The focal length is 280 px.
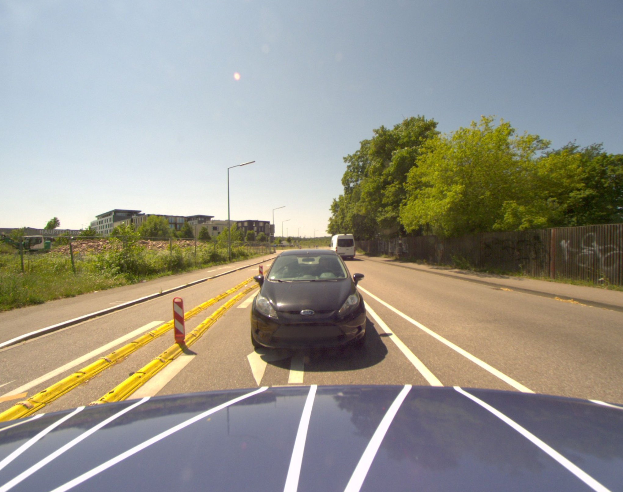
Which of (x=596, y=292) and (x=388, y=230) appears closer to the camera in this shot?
(x=596, y=292)

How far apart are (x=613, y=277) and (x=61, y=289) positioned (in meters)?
17.3

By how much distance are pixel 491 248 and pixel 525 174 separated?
3.77 metres

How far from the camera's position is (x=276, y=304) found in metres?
3.85

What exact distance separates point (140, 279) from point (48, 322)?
5908 millimetres

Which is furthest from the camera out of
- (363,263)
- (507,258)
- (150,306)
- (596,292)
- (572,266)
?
(363,263)

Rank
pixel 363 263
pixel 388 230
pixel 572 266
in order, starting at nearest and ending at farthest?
pixel 572 266 < pixel 363 263 < pixel 388 230

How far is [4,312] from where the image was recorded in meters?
6.79

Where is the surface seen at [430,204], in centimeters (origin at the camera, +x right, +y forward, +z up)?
(690, 1599, 238)

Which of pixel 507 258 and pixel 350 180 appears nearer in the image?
pixel 507 258

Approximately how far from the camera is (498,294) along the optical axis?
9.47 m

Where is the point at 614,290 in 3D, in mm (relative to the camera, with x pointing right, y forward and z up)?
(9390, 8517, -1393)

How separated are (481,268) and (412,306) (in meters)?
9.77

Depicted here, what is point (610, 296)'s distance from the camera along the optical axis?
802cm

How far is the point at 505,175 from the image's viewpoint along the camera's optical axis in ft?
46.3

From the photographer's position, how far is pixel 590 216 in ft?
144

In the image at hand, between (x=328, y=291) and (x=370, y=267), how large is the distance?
16085 millimetres

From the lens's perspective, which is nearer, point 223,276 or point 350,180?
point 223,276

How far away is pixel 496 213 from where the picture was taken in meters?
13.4

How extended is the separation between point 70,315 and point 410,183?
18503 millimetres

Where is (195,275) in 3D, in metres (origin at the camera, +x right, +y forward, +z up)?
(-6.46, 15.65, -1.63)

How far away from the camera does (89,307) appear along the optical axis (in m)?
7.81

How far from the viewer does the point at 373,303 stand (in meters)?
7.86
